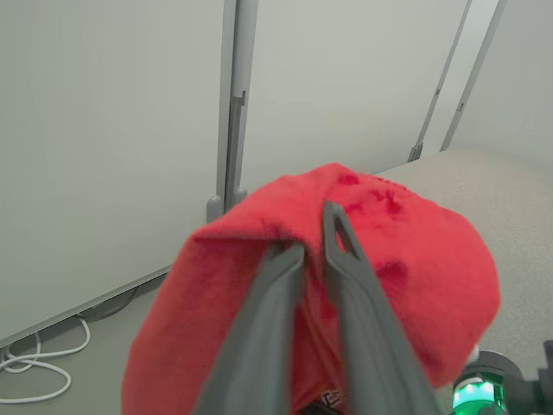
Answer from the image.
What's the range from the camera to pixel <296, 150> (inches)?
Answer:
Around 36.7 inches.
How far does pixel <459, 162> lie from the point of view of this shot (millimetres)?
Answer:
It's about 937 millimetres away.
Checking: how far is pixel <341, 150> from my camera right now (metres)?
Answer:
Its depth is about 1.070 metres.
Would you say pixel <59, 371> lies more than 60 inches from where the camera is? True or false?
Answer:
false
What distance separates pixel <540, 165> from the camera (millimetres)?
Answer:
It's 1065 millimetres away.
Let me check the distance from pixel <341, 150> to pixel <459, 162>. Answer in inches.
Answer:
About 15.1 inches apart.
